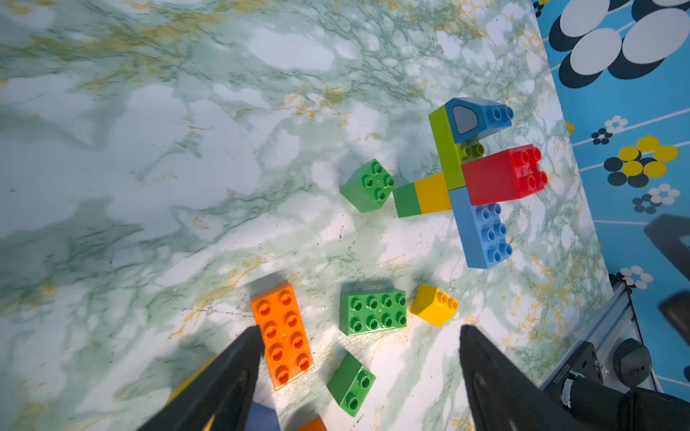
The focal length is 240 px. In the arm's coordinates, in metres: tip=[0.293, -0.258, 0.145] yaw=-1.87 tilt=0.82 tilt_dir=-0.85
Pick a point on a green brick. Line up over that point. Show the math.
Green brick: at (353, 379)
Spot straight below the gripper: (288, 298)
Gap right in the image ~ 0.054 m
Gap up in the image ~ -0.063 m
Image right, in the arm's axes = (cos(yaw), sin(yaw)) = (cos(-1.87), sin(-1.87)) = (-0.295, -0.956)
Image up, in the arm's axes = (-sin(yaw), cos(yaw)) = (0.956, -0.295)
Move = gap right * image right + gap up * image up = 0.054 * (-0.295, -0.956) + (-0.063) * (0.956, -0.295) = (-0.076, -0.033) m
New position = tip + move = (0.293, -0.258) + (-0.076, -0.033) = (0.217, -0.291) m
Distance to move = sqrt((-0.076)**2 + (-0.033)**2) = 0.083 m
Lined up already (within 0.02 m)? 0.083 >= 0.02, so no
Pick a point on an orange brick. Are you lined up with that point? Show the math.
Orange brick: at (274, 306)
Spot straight below the gripper: (288, 298)
Gap right in the image ~ -0.010 m
Gap up in the image ~ -0.005 m
Image right, in the arm's axes = (cos(yaw), sin(yaw)) = (cos(-1.87), sin(-1.87)) = (-0.295, -0.956)
Image up, in the arm's axes = (-sin(yaw), cos(yaw)) = (0.956, -0.295)
Move = gap right * image right + gap up * image up = -0.010 * (-0.295, -0.956) + (-0.005) * (0.956, -0.295) = (-0.002, 0.011) m
New position = tip + move = (0.293, -0.258) + (-0.002, 0.011) = (0.291, -0.247) m
Distance to move = sqrt((-0.002)**2 + 0.011**2) = 0.011 m
Lined up (within 0.02 m)? 0.011 < 0.02, so yes
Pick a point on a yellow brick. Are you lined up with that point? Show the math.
Yellow brick: at (435, 306)
Spot straight below the gripper: (288, 298)
Gap right in the image ~ 0.146 m
Gap up in the image ~ -0.018 m
Image right, in the arm's axes = (cos(yaw), sin(yaw)) = (cos(-1.87), sin(-1.87)) = (-0.295, -0.956)
Image up, in the arm's axes = (-sin(yaw), cos(yaw)) = (0.956, -0.295)
Move = gap right * image right + gap up * image up = 0.146 * (-0.295, -0.956) + (-0.018) * (0.956, -0.295) = (-0.060, -0.134) m
New position = tip + move = (0.293, -0.258) + (-0.060, -0.134) = (0.233, -0.392) m
Distance to move = sqrt((-0.060)**2 + (-0.134)**2) = 0.147 m
Lined up (within 0.02 m)? 0.147 >= 0.02, so no
